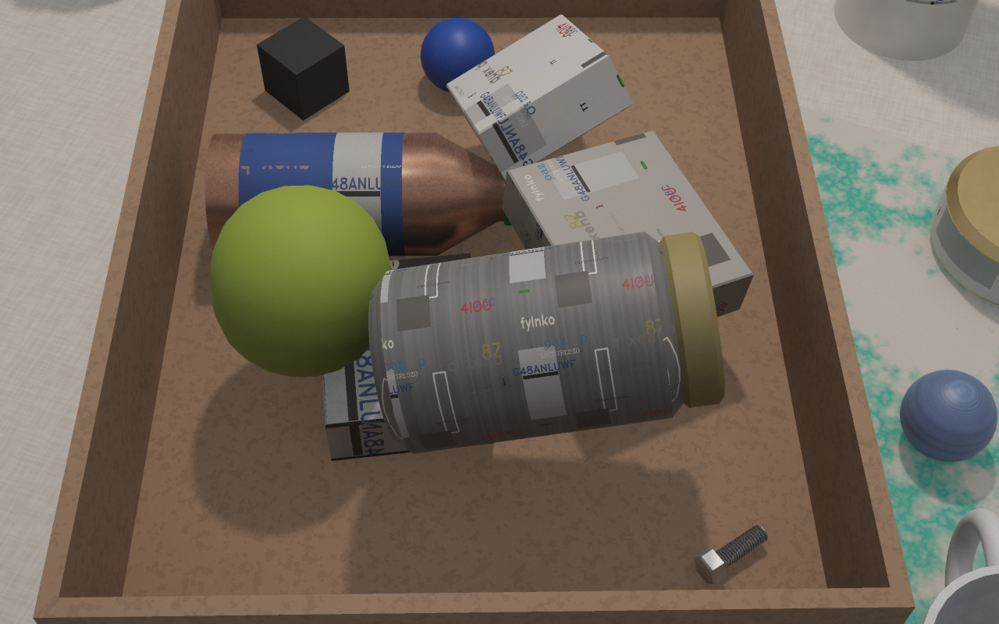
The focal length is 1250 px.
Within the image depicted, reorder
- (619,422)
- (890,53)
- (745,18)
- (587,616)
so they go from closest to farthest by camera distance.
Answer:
(587,616)
(619,422)
(745,18)
(890,53)

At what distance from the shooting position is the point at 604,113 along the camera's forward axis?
57.0 cm

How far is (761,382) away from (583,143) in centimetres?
16.8

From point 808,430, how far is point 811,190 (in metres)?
0.104

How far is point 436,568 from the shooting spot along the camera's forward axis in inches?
20.16

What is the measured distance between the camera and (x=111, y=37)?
27.87 inches

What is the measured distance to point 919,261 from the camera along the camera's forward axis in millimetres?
617

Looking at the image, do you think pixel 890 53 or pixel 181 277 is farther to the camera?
pixel 890 53

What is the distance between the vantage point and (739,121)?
2.194 ft

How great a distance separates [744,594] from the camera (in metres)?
0.430

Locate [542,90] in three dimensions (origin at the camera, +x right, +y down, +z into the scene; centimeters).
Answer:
(1.9, -10.0, 56.3)

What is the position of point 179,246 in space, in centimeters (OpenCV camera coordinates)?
(-15.5, -3.2, 60.7)

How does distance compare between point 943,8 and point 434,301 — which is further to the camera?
point 943,8

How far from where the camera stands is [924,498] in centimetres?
53.7

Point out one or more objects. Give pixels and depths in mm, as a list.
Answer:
- ball (453, 50): 649 mm

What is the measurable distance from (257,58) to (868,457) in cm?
40.7

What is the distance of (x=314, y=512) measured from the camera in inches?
20.74

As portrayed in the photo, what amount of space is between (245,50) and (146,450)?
259 mm
